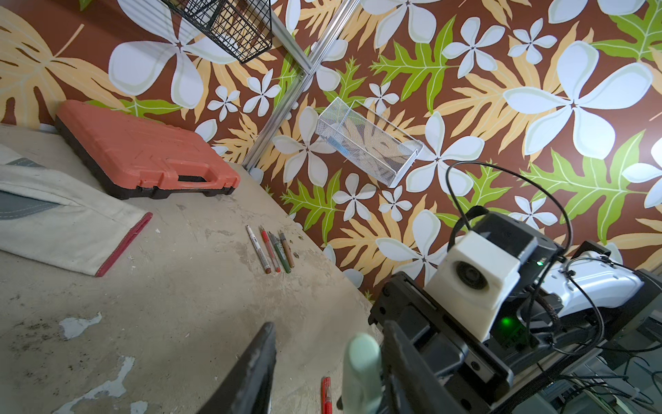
nearer of pixel column 290, row 112 and pixel column 82, row 169	Pixel column 82, row 169
nearer of pixel column 212, row 118 and pixel column 226, row 230	Pixel column 226, row 230
nearer of pixel column 149, row 176 and pixel column 469, row 54	Pixel column 149, row 176
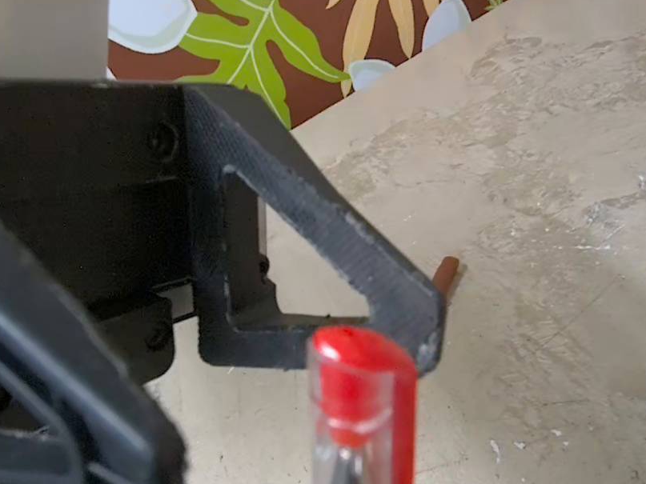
nearer of pixel column 542, row 300 and pixel column 440, row 79	Pixel column 542, row 300
nearer of pixel column 543, row 174 and pixel column 195, row 136	Pixel column 195, row 136
nearer of pixel column 620, row 414 and pixel column 65, row 336	Pixel column 65, row 336
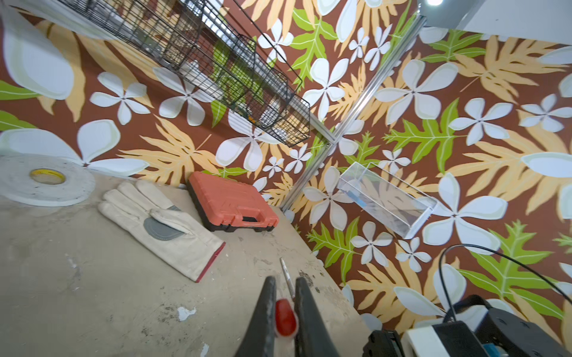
nearer of pixel column 222, row 178 and pixel column 77, row 260	Pixel column 77, row 260
nearer of pixel column 284, row 23 and pixel column 162, row 253	Pixel column 162, row 253
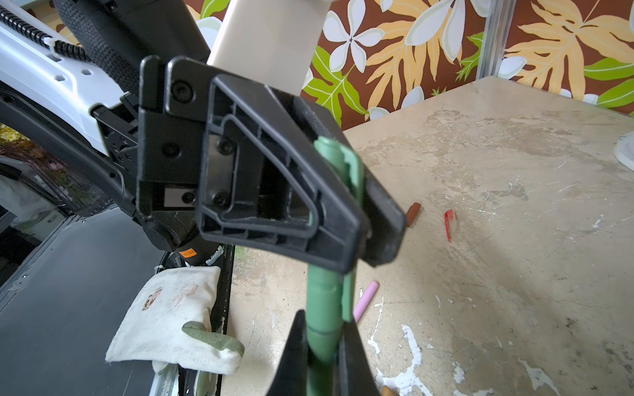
nearer of pixel column 527, row 306 and pixel column 549, row 194	Pixel column 527, row 306
nearer of pixel column 292, row 329 and pixel column 462, row 373	Pixel column 292, row 329
